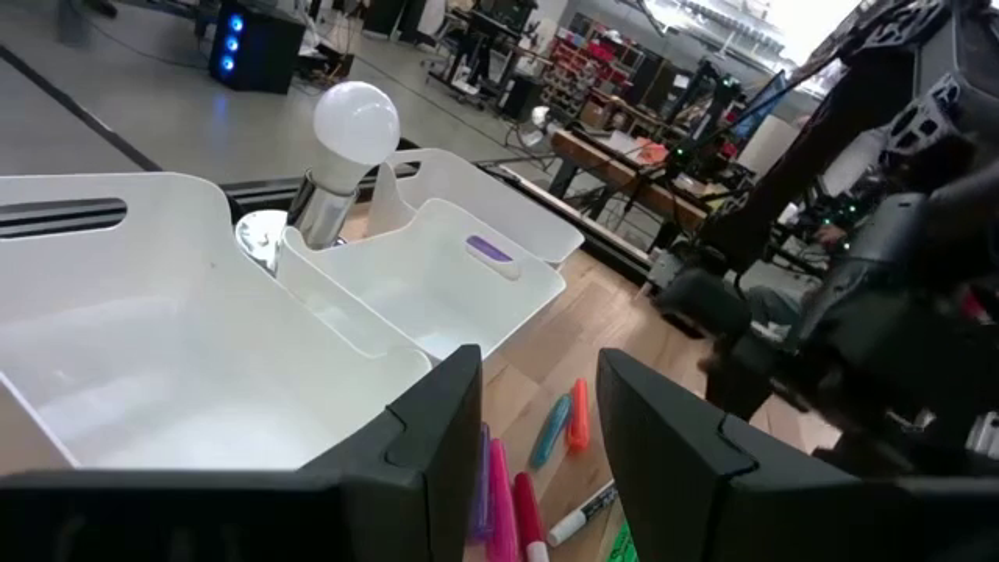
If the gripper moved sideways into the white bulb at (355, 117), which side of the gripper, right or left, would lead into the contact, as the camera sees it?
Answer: left
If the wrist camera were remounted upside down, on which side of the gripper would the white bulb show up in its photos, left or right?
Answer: right
